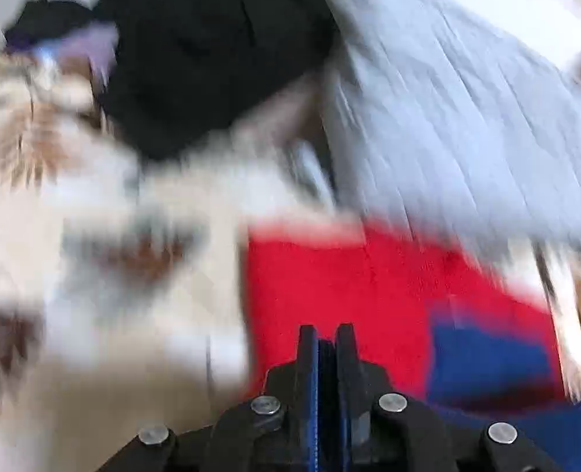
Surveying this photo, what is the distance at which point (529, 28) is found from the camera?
23.18 inches

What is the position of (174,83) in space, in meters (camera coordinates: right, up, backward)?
(-0.139, 0.177, -0.378)

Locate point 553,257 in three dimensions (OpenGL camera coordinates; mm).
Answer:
(440, -34, -482)

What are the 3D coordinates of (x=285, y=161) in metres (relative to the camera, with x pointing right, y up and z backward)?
(-0.007, 0.099, -0.474)

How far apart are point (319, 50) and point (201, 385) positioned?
415mm

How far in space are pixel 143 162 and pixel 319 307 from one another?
0.844ft

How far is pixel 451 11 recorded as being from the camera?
38.1 cm

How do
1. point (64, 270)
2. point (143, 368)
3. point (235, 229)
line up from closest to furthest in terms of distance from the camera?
point (143, 368) < point (64, 270) < point (235, 229)

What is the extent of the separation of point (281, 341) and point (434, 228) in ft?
0.77

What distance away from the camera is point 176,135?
0.40 meters

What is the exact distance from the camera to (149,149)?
1.250ft

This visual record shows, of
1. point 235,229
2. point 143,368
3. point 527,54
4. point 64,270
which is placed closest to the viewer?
point 143,368

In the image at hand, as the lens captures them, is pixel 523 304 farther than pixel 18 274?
Yes

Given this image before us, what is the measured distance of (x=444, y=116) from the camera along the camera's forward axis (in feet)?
1.26

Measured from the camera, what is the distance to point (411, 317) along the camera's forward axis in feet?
1.10

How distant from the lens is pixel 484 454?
0.06 m

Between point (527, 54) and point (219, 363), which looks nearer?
point (219, 363)

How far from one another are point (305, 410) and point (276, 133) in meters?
0.45

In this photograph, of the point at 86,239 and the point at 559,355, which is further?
the point at 559,355

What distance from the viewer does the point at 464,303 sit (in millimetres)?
370

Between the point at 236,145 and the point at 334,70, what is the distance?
16.3 centimetres

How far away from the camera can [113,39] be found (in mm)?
468

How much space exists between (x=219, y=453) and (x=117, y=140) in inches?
15.76
